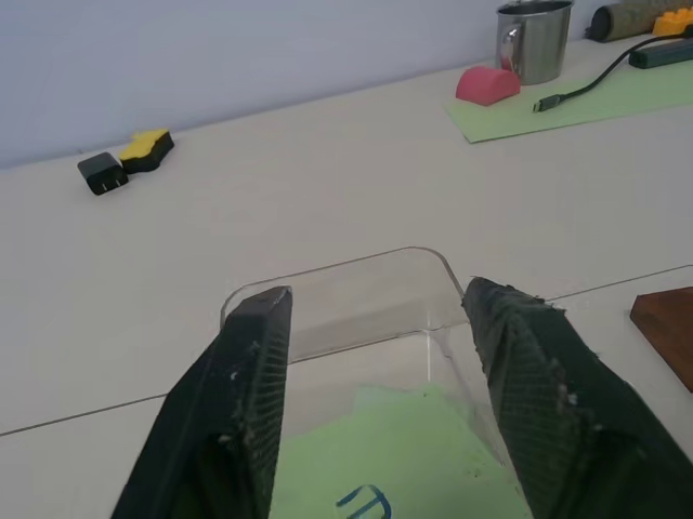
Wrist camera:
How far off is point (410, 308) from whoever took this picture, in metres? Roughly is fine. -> 0.24 m from the camera.
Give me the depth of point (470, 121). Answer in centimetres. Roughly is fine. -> Roughly 42 cm.
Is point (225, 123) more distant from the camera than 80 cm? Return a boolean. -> False
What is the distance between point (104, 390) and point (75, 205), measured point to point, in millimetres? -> About 284 mm.
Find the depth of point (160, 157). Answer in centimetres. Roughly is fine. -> I'd estimate 48 cm.
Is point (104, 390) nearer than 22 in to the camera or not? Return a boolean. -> True
